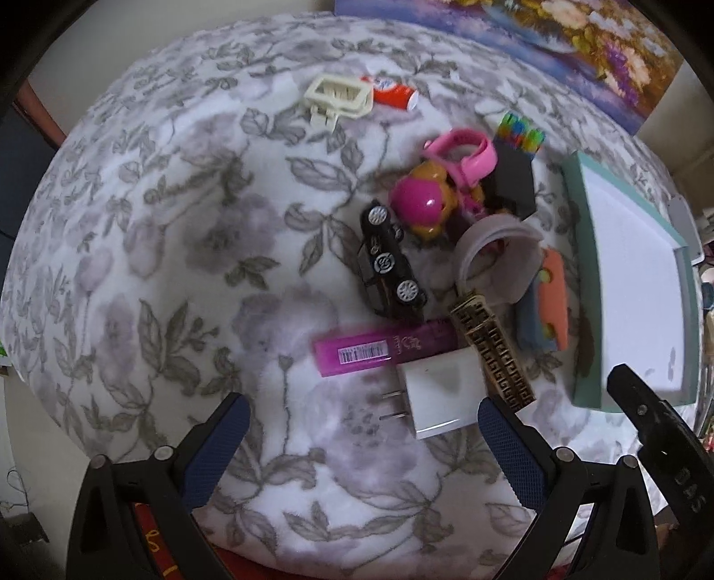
- I wonder if the spot at pixel x=347, y=133 is further away from the camera than the spot at pixel x=458, y=539. True or false?
= True.
- The spot at pixel x=280, y=229 — depth? [centimetres] Digits only.
= 16.7
- How long would a straight line from the spot at pixel x=353, y=431 to the spot at pixel x=248, y=104 be? [centimetres] Digits only.
= 29.0
